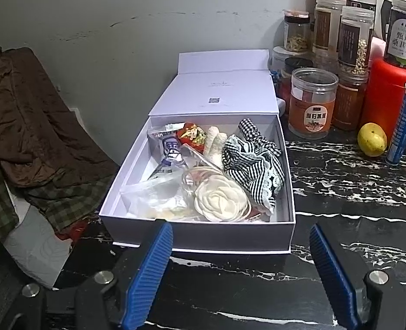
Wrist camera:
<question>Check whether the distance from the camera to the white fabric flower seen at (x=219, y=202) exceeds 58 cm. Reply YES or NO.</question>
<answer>NO</answer>
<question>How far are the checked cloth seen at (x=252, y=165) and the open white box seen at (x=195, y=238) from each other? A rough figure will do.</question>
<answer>approx. 12 cm</answer>
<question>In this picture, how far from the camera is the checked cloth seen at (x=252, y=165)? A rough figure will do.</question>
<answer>approx. 33 cm</answer>
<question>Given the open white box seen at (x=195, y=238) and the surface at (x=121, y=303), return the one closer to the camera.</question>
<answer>the surface at (x=121, y=303)</answer>
